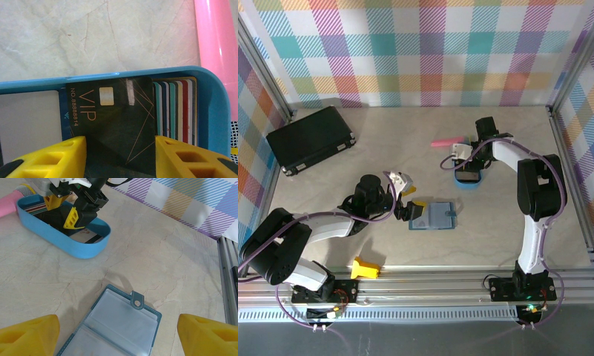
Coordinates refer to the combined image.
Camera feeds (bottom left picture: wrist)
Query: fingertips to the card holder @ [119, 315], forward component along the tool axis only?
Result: Roughly 9.4 centimetres.
